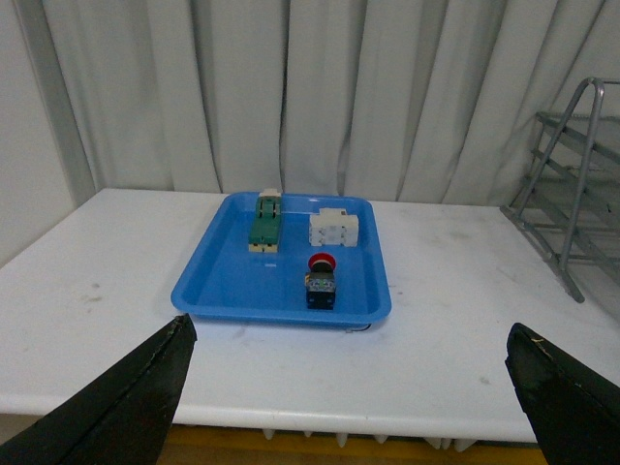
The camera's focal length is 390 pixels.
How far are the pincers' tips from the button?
38.5 centimeters
